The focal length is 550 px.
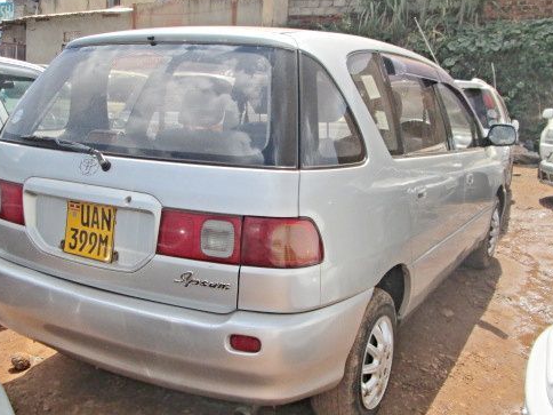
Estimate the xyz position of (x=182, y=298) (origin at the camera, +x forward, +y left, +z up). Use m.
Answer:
(1.91, 0.33, -0.32)

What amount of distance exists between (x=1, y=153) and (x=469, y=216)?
9.58 feet

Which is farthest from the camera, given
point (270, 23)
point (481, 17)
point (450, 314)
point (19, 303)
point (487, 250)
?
point (270, 23)

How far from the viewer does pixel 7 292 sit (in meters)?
2.23

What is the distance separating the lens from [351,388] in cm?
229

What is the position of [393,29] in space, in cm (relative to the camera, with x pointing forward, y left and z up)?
(1366, -286, 438)

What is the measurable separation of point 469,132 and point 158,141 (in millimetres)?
2691

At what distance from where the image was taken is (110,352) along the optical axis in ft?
6.72

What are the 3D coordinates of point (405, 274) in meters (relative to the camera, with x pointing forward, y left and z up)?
(2.76, -0.64, -0.34)

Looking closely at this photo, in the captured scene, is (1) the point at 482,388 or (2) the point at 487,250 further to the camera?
(2) the point at 487,250

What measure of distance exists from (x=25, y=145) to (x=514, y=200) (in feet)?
25.6

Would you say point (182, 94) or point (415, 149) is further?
point (415, 149)

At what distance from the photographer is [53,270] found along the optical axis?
7.03 ft

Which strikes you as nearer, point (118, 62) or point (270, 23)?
point (118, 62)

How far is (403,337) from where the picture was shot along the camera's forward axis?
3556 millimetres

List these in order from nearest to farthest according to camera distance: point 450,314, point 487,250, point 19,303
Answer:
point 19,303 < point 450,314 < point 487,250

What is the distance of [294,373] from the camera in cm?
190

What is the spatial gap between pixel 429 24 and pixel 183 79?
12.7 metres

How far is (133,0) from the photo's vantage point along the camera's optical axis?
21.4 meters

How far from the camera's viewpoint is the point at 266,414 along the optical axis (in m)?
2.60

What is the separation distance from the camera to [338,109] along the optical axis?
2.26 metres

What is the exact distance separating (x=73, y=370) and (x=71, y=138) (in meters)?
1.35

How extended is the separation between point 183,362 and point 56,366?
1.34m
